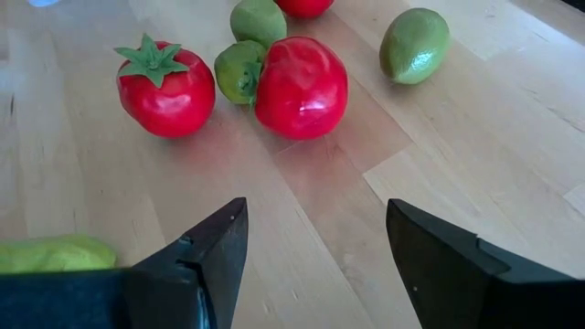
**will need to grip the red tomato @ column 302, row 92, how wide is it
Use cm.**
5.8 centimetres

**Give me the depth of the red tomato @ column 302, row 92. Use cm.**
18.4 centimetres

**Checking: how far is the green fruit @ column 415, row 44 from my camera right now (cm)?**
21.2 centimetres

